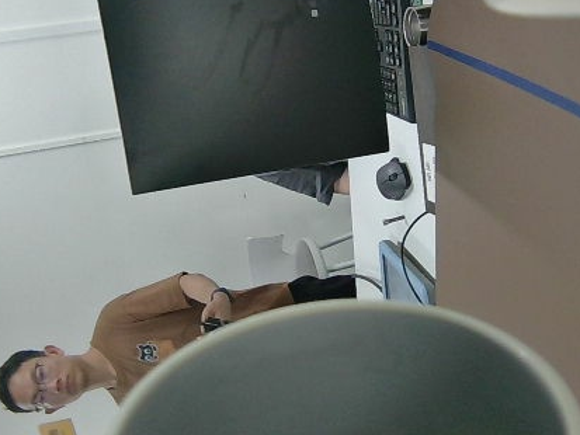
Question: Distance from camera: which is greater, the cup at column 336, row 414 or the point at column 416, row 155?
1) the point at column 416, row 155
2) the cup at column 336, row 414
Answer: 1

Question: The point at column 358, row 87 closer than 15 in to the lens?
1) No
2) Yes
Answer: 1

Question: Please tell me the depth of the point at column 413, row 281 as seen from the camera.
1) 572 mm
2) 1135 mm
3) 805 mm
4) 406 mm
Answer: 2

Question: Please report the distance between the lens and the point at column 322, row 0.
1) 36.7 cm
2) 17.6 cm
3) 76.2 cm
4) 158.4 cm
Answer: 3

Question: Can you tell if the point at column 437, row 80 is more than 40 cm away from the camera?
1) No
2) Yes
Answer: 2

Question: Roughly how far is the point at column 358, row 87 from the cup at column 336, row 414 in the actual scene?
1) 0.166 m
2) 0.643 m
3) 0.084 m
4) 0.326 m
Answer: 2

